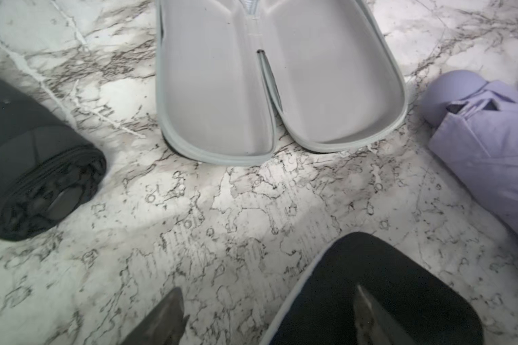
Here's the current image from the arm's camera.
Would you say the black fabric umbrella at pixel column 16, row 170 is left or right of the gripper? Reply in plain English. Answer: From the hand's current position, the black fabric umbrella at pixel column 16, row 170 is to the left.
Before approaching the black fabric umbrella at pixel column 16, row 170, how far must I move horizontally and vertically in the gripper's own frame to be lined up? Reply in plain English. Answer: To center the black fabric umbrella at pixel column 16, row 170 on the tool axis, the gripper moves 123 millimetres left and 36 millimetres up.
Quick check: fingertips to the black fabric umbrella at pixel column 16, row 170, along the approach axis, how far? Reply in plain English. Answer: In the pointing direction, the distance still to close between the jaws and the black fabric umbrella at pixel column 16, row 170 is 40 millimetres.
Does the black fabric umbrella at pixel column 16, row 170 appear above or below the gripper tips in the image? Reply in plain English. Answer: The black fabric umbrella at pixel column 16, row 170 appears above the gripper tips in the image.
